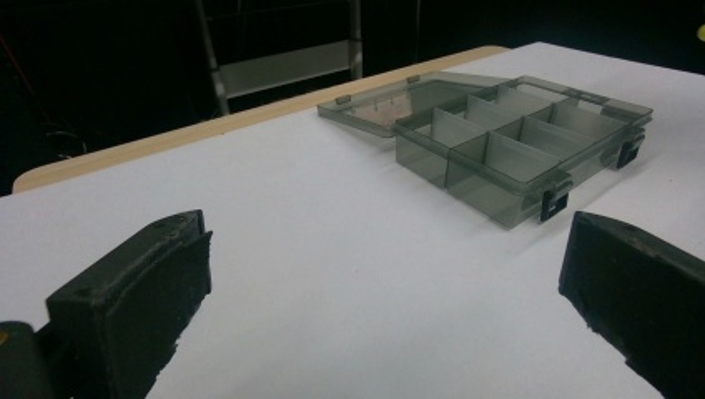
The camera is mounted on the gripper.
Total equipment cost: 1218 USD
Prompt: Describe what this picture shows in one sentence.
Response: An open, see-through grey plastic organizer box with empty compartments sits on a white-covered table, with two dark gripper fingers in the foreground.

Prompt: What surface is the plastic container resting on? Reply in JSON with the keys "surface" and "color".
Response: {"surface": "table top", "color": "white"}

Prompt: Distance from camera to the box located at [514, 142]: does it exceed 20 centimeters? Yes or no?
Response: Yes.

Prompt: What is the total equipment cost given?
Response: 1218 USD

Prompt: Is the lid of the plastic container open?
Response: Yes, the lid is open.

Prompt: What's the front-to-back distance from pixel [479, 310] to pixel [541, 246], relative to the camera, in centimetres? Just the number.
Response: 3.8

